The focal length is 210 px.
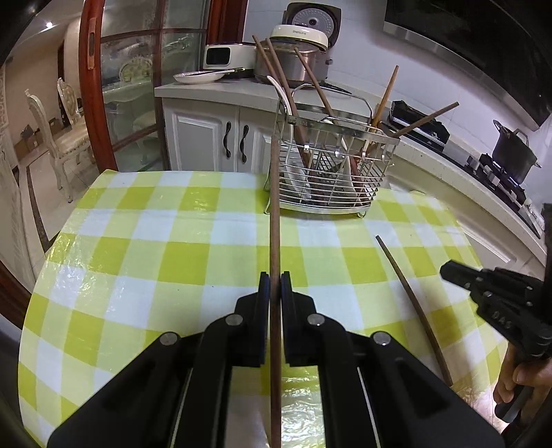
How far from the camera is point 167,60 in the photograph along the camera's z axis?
67.4 cm

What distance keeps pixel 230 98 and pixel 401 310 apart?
2.050ft

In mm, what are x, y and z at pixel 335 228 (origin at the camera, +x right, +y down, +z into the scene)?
(87, 3, 298)

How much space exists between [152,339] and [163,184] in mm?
250

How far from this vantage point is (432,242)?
31.1cm

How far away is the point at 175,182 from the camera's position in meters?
0.325

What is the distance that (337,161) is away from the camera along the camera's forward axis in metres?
0.261

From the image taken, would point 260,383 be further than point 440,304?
No

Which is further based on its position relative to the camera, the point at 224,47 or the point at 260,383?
the point at 224,47

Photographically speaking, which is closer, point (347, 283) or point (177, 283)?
point (177, 283)

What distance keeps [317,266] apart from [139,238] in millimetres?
232

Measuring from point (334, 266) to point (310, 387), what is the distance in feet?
0.477

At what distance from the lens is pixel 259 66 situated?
1.983 feet

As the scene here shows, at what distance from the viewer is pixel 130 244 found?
0.229m

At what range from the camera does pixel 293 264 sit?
0.809 feet

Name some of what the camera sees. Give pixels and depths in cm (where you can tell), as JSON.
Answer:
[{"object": "brown chopstick", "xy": [274, 220], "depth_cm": 15.0}, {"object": "wire utensil basket", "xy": [327, 162]}]

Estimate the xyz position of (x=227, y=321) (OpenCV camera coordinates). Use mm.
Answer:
(-18, 36, 74)

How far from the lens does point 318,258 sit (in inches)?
10.15
